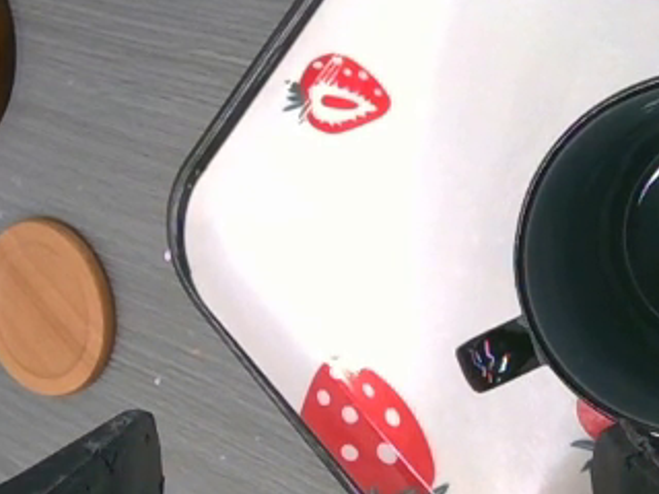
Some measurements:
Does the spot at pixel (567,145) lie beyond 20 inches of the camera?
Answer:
no
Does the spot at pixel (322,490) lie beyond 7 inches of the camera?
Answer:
yes
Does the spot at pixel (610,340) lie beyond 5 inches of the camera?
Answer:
yes
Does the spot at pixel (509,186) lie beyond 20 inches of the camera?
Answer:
no
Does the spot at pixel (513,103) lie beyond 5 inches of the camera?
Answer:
yes
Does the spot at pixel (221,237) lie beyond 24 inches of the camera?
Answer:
no
